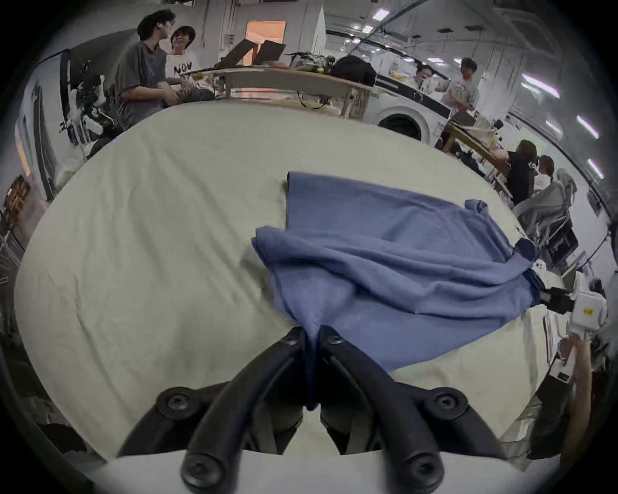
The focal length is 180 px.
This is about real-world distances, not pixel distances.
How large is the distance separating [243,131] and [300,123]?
198 millimetres

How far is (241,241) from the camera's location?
0.199 metres

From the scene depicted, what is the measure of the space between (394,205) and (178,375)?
34.7cm

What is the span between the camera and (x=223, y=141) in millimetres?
337

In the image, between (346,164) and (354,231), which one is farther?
(346,164)

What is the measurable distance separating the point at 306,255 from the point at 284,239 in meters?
0.024

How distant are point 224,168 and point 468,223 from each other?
1.649ft

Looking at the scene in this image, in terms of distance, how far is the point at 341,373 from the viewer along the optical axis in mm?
67

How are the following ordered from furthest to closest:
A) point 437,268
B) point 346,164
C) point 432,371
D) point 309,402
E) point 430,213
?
1. point 346,164
2. point 430,213
3. point 437,268
4. point 432,371
5. point 309,402

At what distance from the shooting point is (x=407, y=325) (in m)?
0.157

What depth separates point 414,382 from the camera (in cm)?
13.3

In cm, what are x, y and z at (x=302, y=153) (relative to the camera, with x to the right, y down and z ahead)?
(-1.4, -19.3, 34.6)

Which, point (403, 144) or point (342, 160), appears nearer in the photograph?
point (342, 160)

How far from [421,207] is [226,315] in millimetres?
330

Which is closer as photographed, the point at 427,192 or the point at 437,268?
the point at 437,268

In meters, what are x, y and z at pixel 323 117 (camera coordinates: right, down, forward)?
(0.055, -0.497, 0.587)

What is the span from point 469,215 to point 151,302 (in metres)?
0.567

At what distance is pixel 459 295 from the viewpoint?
0.175 metres

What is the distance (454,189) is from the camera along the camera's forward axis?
440 mm

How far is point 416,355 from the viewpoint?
5.42 inches

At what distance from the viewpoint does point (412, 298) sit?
163 millimetres

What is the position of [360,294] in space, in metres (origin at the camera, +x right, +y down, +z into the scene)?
(0.050, 0.045, 0.169)

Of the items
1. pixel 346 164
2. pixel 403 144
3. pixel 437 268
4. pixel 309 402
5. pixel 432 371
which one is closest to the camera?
pixel 309 402
